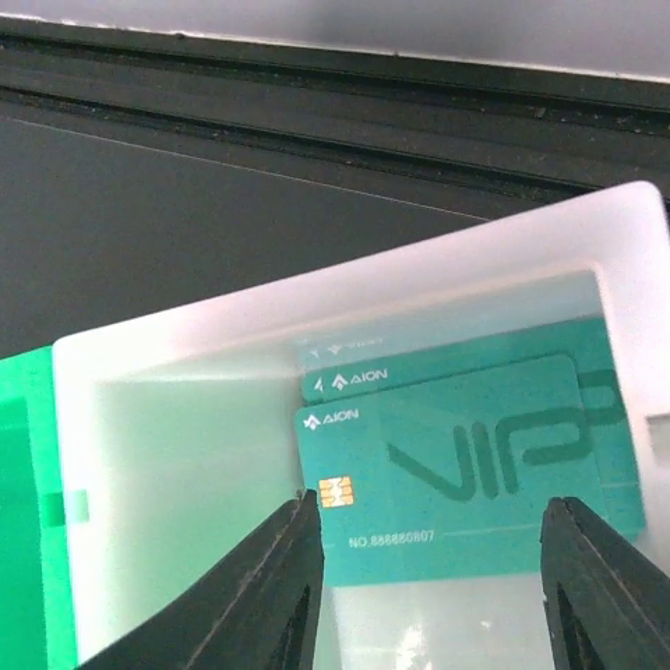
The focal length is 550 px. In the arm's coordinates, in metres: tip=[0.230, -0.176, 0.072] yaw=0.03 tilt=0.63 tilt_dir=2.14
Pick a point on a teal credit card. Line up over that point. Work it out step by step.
Teal credit card: at (436, 475)
Where the gripper would land: (501, 476)
Offset right in the image ≈ -0.018 m
Offset up in the image ≈ -0.001 m
Image right, in the arm's axes = (cos(yaw), sin(yaw)) = (cos(0.03), sin(0.03)) = (1.000, 0.030)
Image up, in the arm's axes = (-sin(yaw), cos(yaw)) = (-0.030, 1.000)
Move = offset right × image right + offset up × image up = -0.018 × (1.000, 0.030) + (-0.001) × (-0.030, 1.000) = (-0.018, -0.002) m
Target = tip + move = (0.230, -0.176) + (-0.018, -0.002) = (0.212, -0.178) m
Length of the move = √((-0.018)² + (-0.002)²) = 0.018 m
Already lined up (within 0.02 m)? 0.018 < 0.02, so yes
